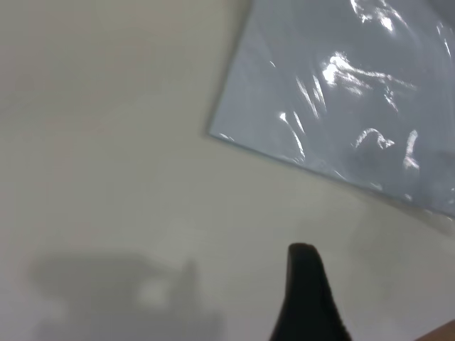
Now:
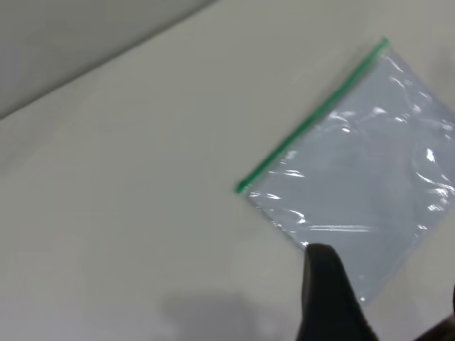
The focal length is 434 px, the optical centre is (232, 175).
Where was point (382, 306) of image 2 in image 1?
[345, 310]
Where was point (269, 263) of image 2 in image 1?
[214, 220]
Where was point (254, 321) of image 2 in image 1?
[173, 295]
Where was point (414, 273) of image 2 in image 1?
[393, 277]
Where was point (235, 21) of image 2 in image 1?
out of view
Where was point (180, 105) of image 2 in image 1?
out of view
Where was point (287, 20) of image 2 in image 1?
out of view
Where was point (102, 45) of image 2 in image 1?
out of view
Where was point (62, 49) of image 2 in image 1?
out of view
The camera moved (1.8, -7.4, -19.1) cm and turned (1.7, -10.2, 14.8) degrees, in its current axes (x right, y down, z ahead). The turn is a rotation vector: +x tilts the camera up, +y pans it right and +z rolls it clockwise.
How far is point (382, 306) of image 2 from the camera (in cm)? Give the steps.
Match in image 1: (345, 310)
Lens distortion: small
With the camera's turn undone = (345, 310) rotated by (-1.7, 10.2, -14.8) degrees = (469, 288)
Disparity in x = 469 - 382 = 87 px
Pixels from centre = 469 - 232 = 237 px
Depth = (focal length · move right - pixels from centre · move ahead) / disparity = (434 · 1.8 - 237 · (-19.1)) / 87 = (781.2 - (-4526.7)) / 87 = 5307.9 / 87 = 61.0 cm
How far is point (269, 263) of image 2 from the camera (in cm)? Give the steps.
Match in image 1: (214, 220)
Lens distortion: small
With the camera's turn undone = (214, 220) rotated by (-1.7, 10.2, -14.8) degrees = (305, 227)
Disparity in x = 305 - 269 = 36 px
Pixels from centre = 305 - 232 = 73 px
Depth = (focal length · move right - pixels from centre · move ahead) / disparity = (434 · 1.8 - 73 · (-19.1)) / 36 = (781.2 - (-1394.3)) / 36 = 2175.5 / 36 = 60.4 cm
